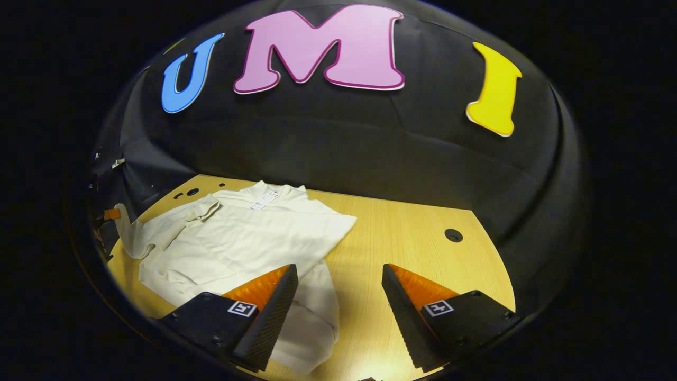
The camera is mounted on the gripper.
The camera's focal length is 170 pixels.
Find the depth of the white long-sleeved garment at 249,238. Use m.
0.304 m
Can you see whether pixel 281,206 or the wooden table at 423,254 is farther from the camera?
pixel 281,206
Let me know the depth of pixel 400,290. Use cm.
9.5 cm
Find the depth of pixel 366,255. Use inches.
11.8 in
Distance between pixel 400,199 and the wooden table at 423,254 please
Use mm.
210 mm
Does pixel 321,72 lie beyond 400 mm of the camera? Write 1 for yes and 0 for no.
0
